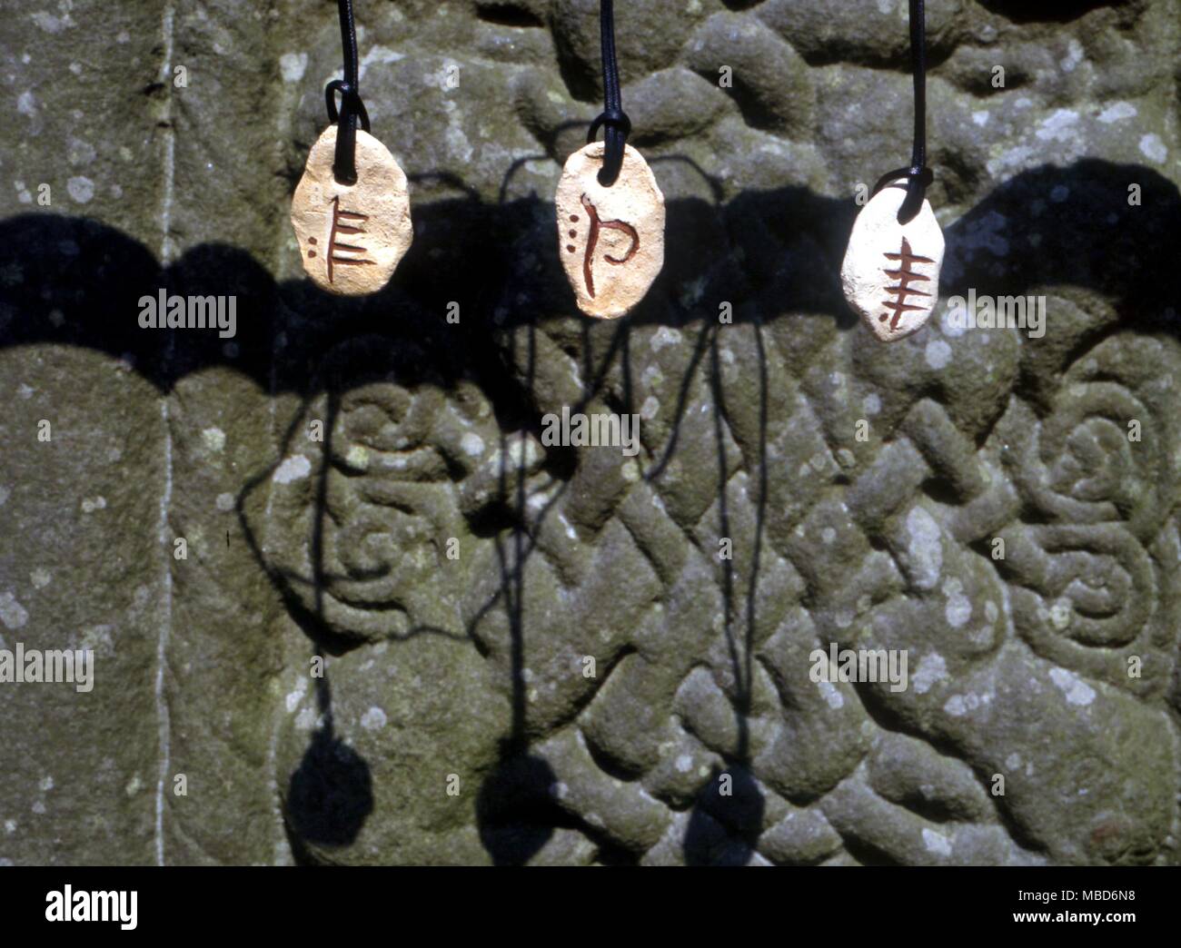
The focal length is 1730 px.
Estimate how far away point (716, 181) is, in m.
0.448
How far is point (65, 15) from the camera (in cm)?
44.0
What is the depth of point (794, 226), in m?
0.450
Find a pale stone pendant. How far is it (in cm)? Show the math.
Location: (609, 232)
Edges: (601, 142), (613, 317)
Size in pixels = sqrt((613 - 601)^2 + (317 - 142)^2) = 175 px
Physical size ≈ 3.8 cm
Depth = focal length * physical size / size in pixels = 1730 * 3.8 / 175 = 37.6 cm
